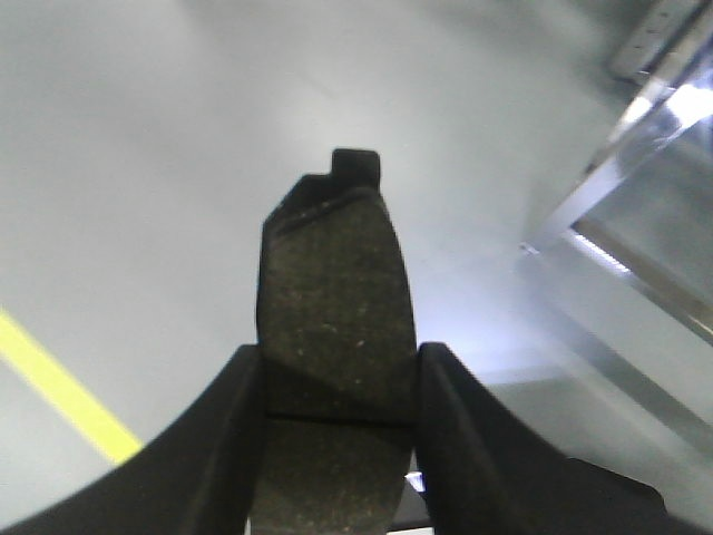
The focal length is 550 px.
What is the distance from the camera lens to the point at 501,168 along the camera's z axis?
1.260m

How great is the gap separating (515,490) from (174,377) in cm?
110.9

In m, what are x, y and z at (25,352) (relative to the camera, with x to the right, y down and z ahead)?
(-0.646, 0.221, 1.110)

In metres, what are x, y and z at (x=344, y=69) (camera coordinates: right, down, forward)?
(-0.005, -0.418, 1.332)

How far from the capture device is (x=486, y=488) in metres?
0.076

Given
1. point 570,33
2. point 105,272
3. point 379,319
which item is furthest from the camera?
point 570,33

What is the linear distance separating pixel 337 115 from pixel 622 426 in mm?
886

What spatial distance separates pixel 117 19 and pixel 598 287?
1290 mm

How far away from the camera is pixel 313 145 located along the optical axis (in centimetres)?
126.1

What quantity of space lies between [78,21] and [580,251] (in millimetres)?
1300

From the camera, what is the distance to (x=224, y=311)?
1.135 meters

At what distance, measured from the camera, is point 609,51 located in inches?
54.03

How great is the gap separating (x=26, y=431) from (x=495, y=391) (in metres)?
0.913

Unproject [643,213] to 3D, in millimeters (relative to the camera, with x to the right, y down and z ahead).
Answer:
(663, -65, 1245)

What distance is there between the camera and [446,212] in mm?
1222

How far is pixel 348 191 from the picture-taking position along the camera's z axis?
13.1cm

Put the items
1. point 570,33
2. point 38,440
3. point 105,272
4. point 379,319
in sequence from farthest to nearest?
point 570,33, point 105,272, point 38,440, point 379,319

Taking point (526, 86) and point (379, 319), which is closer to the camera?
point (379, 319)

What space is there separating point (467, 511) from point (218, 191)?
3.897ft

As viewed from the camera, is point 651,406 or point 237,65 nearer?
point 651,406

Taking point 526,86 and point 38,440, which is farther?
point 526,86

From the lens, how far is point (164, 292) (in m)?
1.147

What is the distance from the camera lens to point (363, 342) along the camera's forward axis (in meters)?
0.117
